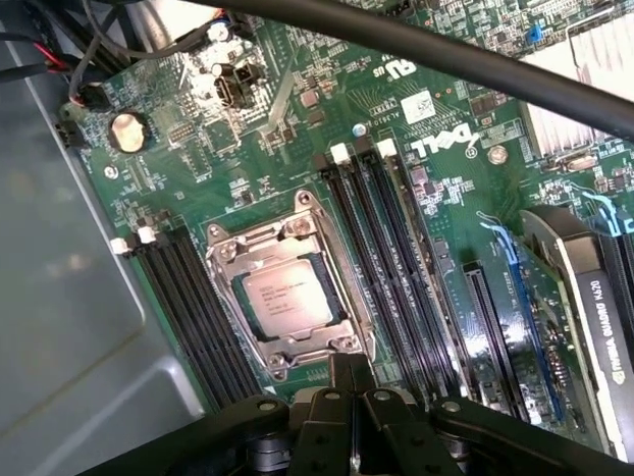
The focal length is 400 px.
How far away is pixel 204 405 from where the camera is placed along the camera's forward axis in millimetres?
263

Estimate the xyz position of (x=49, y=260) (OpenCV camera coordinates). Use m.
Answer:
(-0.134, 0.011, 0.199)

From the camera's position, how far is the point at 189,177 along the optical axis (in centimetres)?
22.0

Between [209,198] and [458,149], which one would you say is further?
[209,198]

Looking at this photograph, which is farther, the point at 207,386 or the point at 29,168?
the point at 207,386

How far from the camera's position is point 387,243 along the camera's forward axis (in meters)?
0.20

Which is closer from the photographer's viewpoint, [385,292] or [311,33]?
[311,33]

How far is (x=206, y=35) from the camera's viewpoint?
197 millimetres

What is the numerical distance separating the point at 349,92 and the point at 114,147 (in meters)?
0.13

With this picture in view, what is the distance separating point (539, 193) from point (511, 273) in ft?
0.13

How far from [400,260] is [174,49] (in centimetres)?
15.4

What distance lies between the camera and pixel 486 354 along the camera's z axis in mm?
206

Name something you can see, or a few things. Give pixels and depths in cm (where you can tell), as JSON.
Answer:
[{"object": "thick black cable", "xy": [452, 67]}, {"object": "graphics card", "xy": [595, 297], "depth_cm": 12.1}, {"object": "cpu", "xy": [288, 299], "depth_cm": 21.6}, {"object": "green motherboard", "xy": [299, 124], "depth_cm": 19.8}]

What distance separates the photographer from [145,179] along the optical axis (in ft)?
0.74

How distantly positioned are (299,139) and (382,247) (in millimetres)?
68

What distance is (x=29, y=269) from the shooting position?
0.617ft

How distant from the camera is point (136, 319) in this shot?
0.780 feet

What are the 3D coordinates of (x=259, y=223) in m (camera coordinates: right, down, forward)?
(-0.031, -0.008, 0.218)
